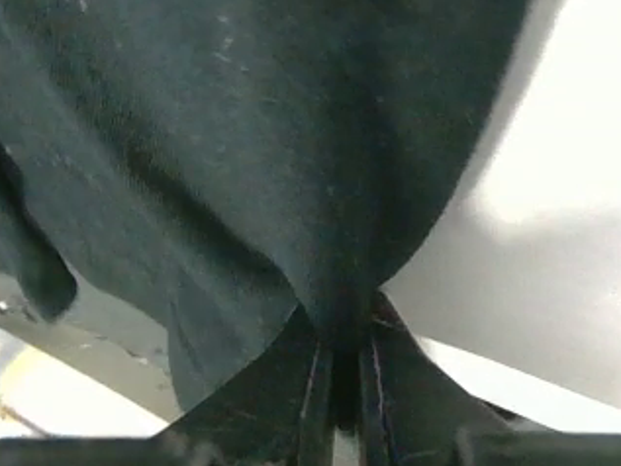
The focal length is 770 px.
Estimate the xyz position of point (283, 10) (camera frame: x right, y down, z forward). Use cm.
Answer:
(-0.4, -3.2, 11.0)

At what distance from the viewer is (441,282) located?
144 millimetres

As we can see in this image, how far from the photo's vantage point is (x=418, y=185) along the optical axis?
126mm

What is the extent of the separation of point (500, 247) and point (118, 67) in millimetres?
80

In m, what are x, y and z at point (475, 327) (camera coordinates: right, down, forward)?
(0.032, 0.018, 0.146)

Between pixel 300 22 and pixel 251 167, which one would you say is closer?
pixel 300 22

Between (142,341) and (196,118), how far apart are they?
0.151 m

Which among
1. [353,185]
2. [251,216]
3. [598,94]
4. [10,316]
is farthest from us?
[10,316]

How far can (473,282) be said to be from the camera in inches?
5.40

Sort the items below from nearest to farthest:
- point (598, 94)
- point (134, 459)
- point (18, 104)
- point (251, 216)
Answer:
point (134, 459)
point (598, 94)
point (251, 216)
point (18, 104)

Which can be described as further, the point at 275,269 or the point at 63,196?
the point at 63,196

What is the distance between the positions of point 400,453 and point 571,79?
1.98 inches

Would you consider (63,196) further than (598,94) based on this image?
Yes

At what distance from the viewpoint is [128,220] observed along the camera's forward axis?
0.199 meters

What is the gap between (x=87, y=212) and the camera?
0.699 feet

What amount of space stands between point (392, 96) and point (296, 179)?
25 millimetres

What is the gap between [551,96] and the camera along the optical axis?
0.097 m

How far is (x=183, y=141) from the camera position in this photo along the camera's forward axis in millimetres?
153

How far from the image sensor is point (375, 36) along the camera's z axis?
10.8 cm

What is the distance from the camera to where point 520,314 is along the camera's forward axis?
0.134 meters

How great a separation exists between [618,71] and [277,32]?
50 mm

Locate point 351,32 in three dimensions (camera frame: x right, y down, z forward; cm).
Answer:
(0.6, -2.9, 10.9)

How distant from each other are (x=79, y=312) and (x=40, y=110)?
0.122m
